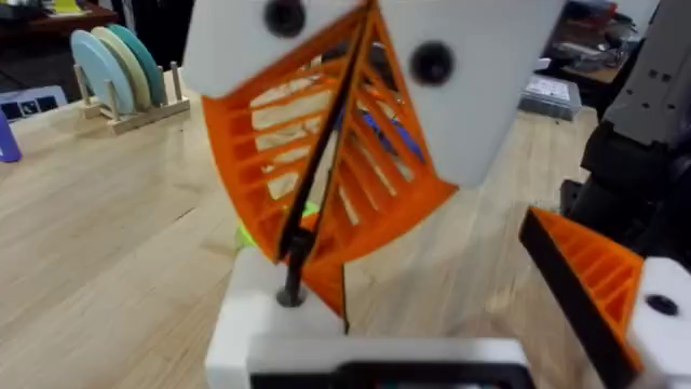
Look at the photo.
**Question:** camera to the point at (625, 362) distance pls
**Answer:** 16.1 cm

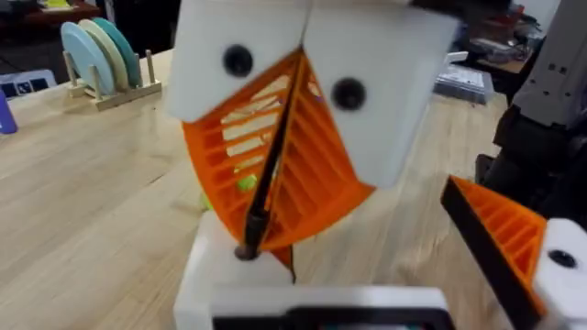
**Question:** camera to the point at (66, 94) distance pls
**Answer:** 56.3 cm

